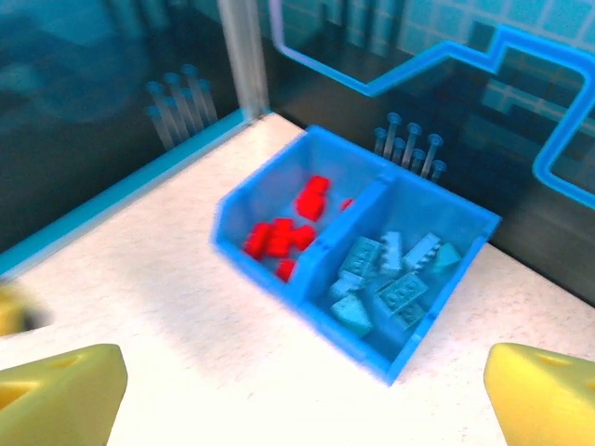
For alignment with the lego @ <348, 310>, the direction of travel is right.
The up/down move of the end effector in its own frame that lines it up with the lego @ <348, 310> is 23.4 cm down.
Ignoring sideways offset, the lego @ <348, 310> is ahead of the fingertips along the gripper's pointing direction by 30.7 cm.
